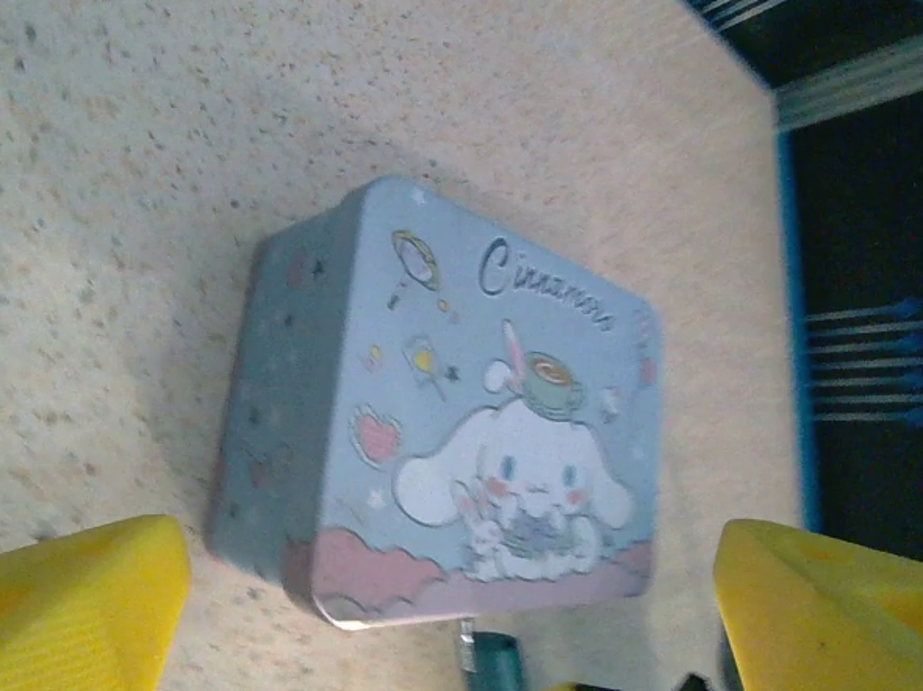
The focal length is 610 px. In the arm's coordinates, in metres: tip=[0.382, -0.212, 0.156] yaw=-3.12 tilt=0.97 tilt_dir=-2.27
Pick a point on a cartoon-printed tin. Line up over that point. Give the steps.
Cartoon-printed tin: pixel (443, 440)
Where the gripper would land: (143, 491)
Gap right in the picture ~ 0.063 m
Gap up in the picture ~ 0.018 m
Picture right, in the arm's axes = (cos(yaw), sin(yaw)) = (cos(-3.12), sin(-3.12)) = (-1.000, -0.022)
Picture up, in the arm's axes = (-sin(yaw), cos(yaw)) = (0.022, -1.000)
Move = gap right * picture right + gap up * picture up = 0.063 * (-1.000, -0.022) + 0.018 * (0.022, -1.000) = (-0.063, -0.019) m
Goal = tip + move = (0.382, -0.212) + (-0.063, -0.019) = (0.319, -0.231) m
Distance to move = sqrt((-0.063)**2 + (-0.019)**2) = 0.066 m
Lined up before the move (within 0.02 m)? 0.066 >= 0.02, so no
